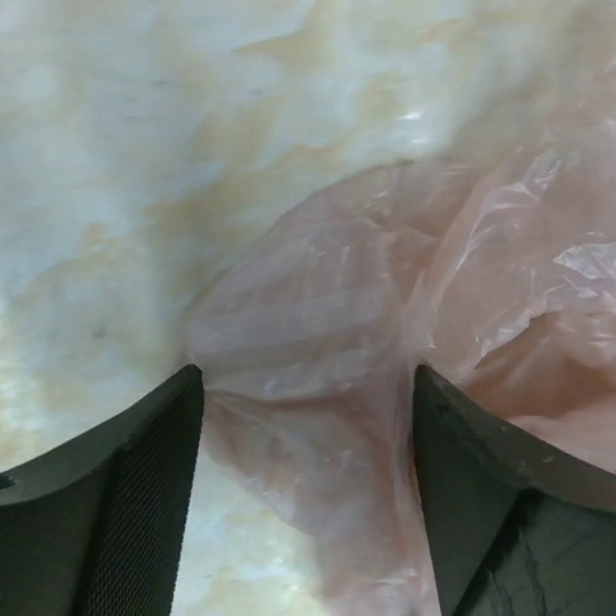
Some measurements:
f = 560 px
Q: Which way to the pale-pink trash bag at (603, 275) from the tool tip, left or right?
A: right
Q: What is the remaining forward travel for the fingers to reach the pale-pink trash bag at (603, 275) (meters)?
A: 0.025 m
